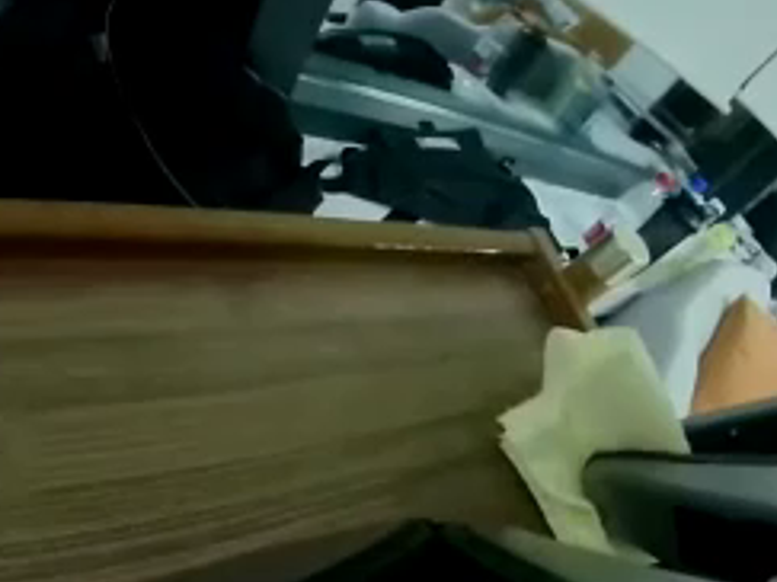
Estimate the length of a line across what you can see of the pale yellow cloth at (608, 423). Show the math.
Physical size ≈ 6.0 cm
Endpoints: (521, 474), (665, 391)
Apparent size = sqrt((665 - 521)^2 + (474 - 391)^2) = 166 px
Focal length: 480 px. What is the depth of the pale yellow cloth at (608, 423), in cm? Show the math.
Depth = focal length * physical size / apparent size = 480 * 6.0 / 166 = 17.3 cm
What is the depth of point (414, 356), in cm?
17.4
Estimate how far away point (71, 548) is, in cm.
9.1
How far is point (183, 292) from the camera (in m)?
0.139
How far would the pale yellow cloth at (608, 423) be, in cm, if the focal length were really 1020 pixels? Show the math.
Depth = focal length * physical size / apparent size = 1020 * 6.0 / 166 = 36.9 cm
